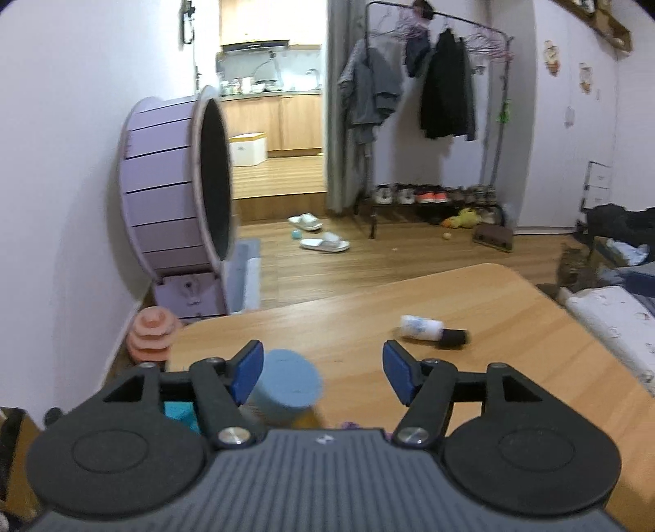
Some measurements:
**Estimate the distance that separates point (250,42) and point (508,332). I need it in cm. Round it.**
It's about 381 cm.

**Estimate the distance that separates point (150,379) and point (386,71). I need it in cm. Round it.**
It's about 184 cm.

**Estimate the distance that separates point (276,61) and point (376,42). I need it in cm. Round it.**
It's about 217 cm.

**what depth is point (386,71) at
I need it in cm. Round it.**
About 143 cm.

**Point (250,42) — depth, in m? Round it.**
2.72 m or so.

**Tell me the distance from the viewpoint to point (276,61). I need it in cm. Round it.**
Roughly 309 cm.

